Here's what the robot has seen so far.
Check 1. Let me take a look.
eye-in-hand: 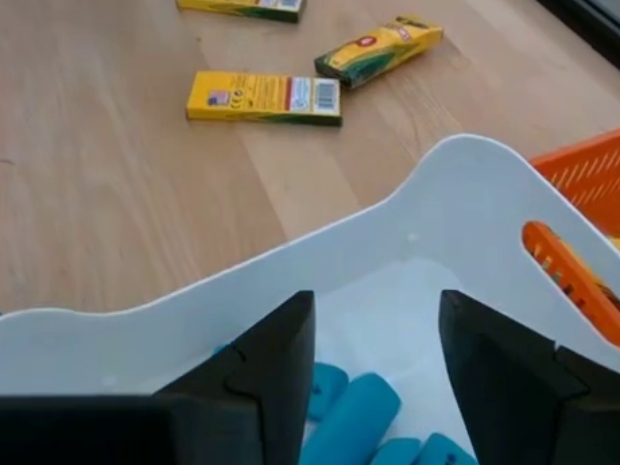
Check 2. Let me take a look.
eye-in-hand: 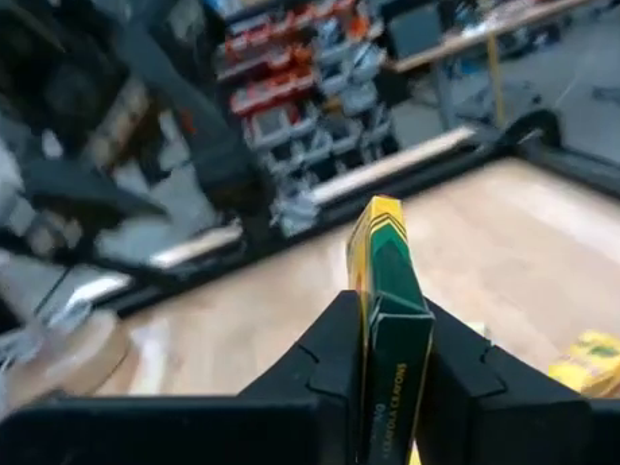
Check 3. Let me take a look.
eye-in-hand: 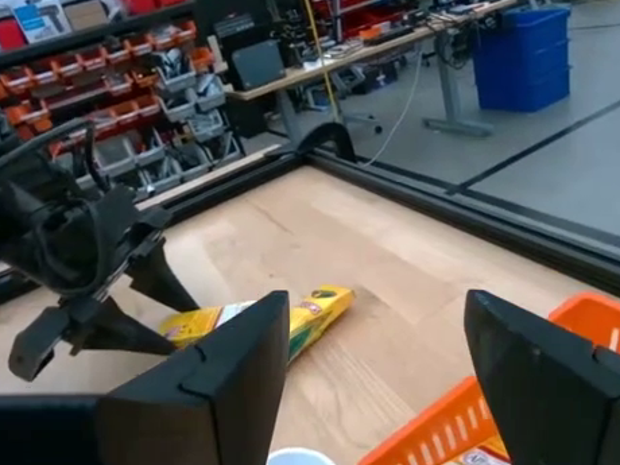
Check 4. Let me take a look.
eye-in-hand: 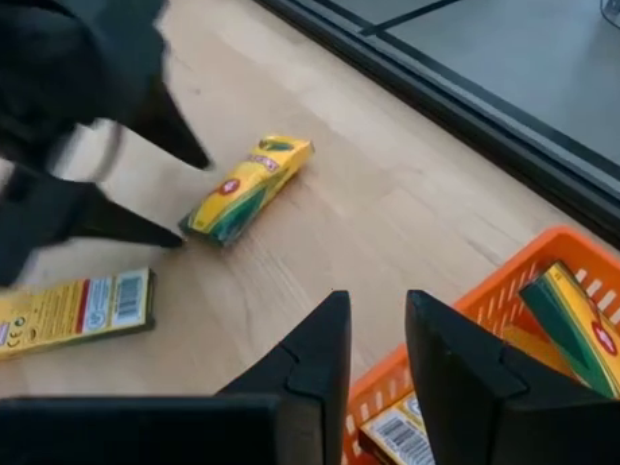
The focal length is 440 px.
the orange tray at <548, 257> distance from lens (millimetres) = 186
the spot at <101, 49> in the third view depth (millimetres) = 1953
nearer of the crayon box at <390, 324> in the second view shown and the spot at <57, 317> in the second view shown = crayon box at <390, 324> in the second view shown
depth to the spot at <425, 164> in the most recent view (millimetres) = 298
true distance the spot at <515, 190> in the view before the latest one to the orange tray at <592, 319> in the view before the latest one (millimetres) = 2128
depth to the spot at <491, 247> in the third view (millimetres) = 372
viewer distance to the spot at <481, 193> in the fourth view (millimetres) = 276
